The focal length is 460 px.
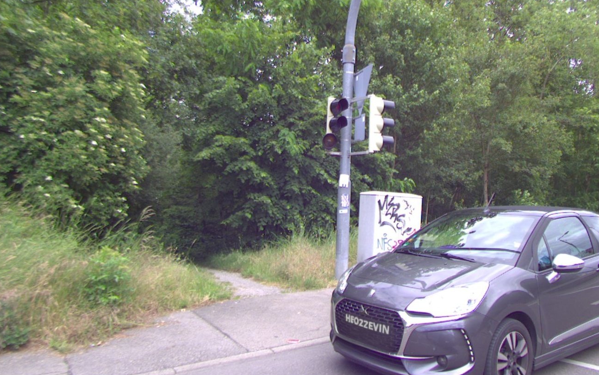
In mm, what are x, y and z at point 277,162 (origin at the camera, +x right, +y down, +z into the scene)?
(-560, -630, 12230)

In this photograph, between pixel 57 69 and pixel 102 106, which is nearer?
pixel 57 69

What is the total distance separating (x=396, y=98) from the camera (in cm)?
1268

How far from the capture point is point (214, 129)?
37.0 feet

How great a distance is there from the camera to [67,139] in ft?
24.3

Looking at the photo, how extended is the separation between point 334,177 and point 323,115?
1678mm

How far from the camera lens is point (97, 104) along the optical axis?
794cm

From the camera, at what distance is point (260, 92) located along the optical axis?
11.0m

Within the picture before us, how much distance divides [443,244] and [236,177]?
303 inches

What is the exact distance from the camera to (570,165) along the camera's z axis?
22.4m

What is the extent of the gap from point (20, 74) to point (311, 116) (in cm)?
598

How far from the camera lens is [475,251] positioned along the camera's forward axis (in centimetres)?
523

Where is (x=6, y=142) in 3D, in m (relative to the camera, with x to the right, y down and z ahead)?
(-4.80, -0.72, 7.75)

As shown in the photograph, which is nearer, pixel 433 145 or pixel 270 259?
pixel 270 259

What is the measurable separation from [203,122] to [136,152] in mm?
3306

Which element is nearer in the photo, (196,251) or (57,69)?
(57,69)

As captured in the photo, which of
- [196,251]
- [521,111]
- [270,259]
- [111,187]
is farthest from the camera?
[196,251]

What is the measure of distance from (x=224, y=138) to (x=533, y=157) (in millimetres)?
13827

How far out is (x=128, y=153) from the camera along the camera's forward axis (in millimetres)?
8305

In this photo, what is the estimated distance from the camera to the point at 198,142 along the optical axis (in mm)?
13445

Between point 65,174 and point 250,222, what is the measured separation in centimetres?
518

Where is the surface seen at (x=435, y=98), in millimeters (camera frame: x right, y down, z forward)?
(4293, -2692, 14356)

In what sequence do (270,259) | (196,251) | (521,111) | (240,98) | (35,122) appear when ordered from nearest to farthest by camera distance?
(35,122)
(270,259)
(240,98)
(521,111)
(196,251)
